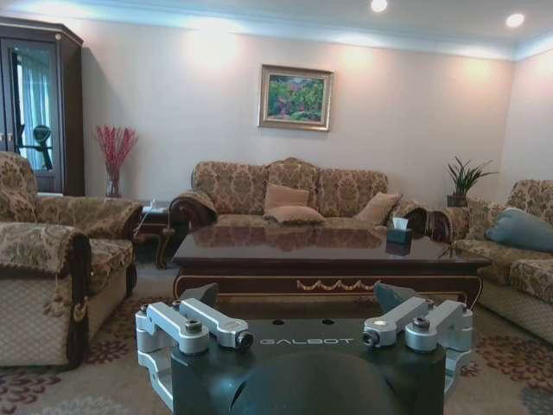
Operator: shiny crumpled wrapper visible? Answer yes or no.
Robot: No
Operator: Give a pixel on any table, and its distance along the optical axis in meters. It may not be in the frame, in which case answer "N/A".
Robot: (328, 251), 1.92 m
